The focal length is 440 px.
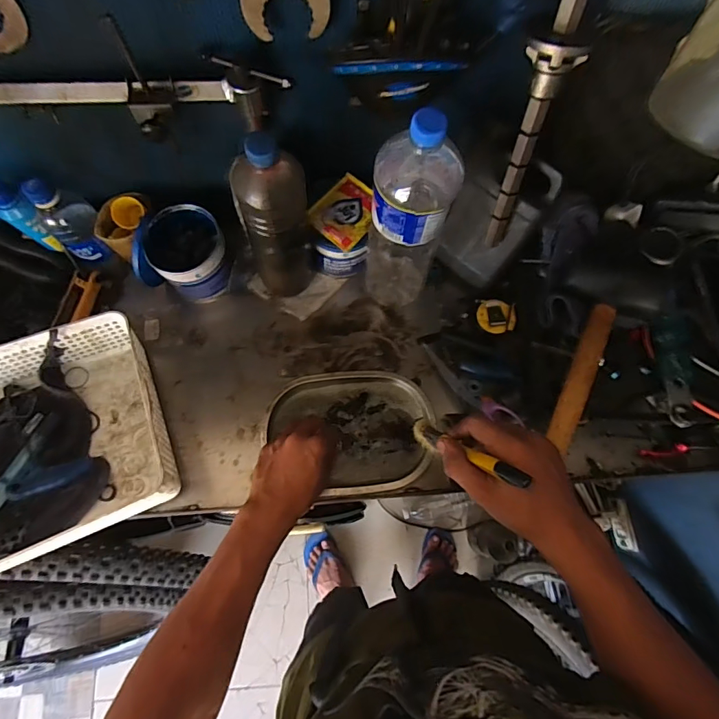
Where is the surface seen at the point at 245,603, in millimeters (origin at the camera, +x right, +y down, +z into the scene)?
(-106, 227, 409)

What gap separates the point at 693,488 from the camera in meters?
0.81

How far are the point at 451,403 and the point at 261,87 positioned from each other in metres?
0.43

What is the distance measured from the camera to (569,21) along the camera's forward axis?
363mm

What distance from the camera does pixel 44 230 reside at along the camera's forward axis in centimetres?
57.6

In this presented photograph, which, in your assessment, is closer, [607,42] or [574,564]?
[574,564]

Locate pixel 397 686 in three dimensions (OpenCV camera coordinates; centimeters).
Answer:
(2.8, 24.1, 32.4)

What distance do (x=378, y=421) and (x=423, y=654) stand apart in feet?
0.90

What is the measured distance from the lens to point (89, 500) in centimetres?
53.9

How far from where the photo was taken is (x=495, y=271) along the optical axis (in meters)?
0.61

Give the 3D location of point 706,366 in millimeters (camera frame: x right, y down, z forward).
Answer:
(419, 8, 532)

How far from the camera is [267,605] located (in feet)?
4.16

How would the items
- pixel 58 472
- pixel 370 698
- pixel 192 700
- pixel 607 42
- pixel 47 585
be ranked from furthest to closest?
pixel 47 585 > pixel 58 472 > pixel 607 42 > pixel 192 700 > pixel 370 698

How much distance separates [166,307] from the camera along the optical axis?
64.5cm

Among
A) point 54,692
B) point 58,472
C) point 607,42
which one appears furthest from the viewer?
point 54,692

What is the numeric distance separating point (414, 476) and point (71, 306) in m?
0.52

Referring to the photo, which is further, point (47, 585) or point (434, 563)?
point (434, 563)

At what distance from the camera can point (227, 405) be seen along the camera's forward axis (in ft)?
1.98

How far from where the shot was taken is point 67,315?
60.9 cm

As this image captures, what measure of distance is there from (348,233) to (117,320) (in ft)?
1.05

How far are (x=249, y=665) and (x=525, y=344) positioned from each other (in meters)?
1.21

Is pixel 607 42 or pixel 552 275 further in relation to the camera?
pixel 552 275

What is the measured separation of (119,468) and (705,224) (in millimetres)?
821
